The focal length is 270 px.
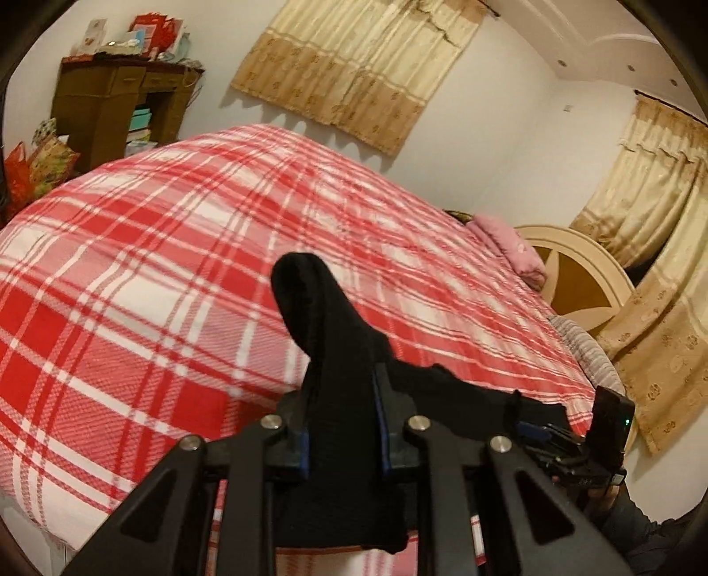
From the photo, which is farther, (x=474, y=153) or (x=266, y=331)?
(x=474, y=153)

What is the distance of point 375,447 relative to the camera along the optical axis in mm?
86

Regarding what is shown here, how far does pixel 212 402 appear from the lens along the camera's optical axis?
0.144 m

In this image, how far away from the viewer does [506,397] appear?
313 millimetres

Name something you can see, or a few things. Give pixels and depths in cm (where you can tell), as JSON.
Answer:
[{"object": "pants", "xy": [319, 319], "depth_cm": 13.3}, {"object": "pink pillow", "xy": [509, 244], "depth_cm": 135.2}, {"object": "cream headboard", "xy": [575, 275], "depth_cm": 122.2}, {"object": "wooden dresser", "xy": [120, 111]}]

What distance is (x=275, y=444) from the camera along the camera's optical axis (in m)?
0.073

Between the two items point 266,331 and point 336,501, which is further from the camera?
point 266,331

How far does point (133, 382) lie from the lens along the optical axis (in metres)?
0.117

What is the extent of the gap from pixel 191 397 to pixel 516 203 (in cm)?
248.3

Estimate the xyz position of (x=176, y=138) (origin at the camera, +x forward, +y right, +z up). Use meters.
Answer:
(1.648, -1.430, 1.397)

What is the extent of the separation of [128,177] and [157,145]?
1.887 meters

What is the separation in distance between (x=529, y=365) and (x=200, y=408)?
61.2 cm

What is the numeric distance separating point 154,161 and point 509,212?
241.1 centimetres

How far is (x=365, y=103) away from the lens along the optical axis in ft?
5.600

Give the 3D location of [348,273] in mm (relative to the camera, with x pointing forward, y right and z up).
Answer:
(370, 5, 40)

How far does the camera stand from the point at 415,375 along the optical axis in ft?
0.836

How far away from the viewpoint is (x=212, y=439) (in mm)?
128

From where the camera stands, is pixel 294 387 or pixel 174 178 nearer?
pixel 294 387
